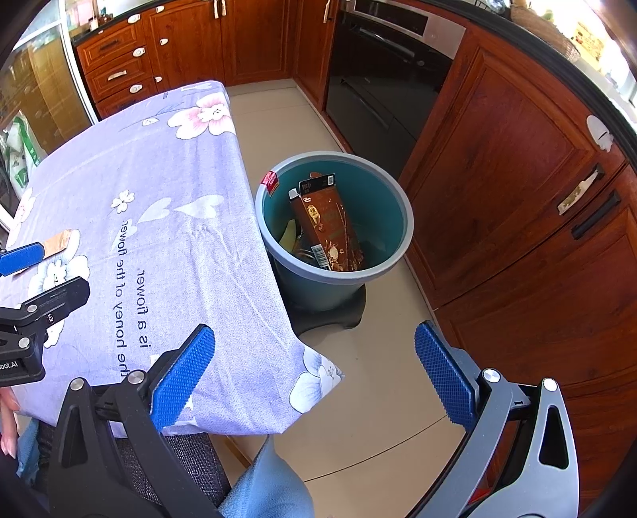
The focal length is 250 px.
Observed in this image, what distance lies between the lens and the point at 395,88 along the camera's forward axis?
0.523m

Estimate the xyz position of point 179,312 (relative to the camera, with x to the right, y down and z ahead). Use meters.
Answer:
(-0.130, 0.054, 0.206)

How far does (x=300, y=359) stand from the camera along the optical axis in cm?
21.3

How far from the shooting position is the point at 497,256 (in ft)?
1.306

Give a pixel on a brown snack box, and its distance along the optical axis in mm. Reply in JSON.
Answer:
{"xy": [331, 227], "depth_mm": 412}

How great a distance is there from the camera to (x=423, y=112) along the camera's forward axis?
0.475m

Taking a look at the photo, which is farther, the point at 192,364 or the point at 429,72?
the point at 429,72

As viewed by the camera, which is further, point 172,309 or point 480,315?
point 480,315

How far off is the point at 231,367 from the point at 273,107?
1345 mm

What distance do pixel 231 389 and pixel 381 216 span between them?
36.4 centimetres

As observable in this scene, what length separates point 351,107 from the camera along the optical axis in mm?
786

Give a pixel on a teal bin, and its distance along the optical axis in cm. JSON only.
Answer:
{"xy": [402, 207], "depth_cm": 36.5}

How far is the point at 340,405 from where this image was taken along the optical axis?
590mm

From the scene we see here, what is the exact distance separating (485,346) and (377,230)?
1.324ft

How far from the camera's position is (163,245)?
234 mm

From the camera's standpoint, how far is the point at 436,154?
48.9 cm

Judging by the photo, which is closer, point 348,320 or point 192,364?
point 192,364

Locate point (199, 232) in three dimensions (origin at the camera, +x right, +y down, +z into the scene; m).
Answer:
(-0.126, -0.026, 0.246)

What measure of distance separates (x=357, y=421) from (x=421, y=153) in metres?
0.736
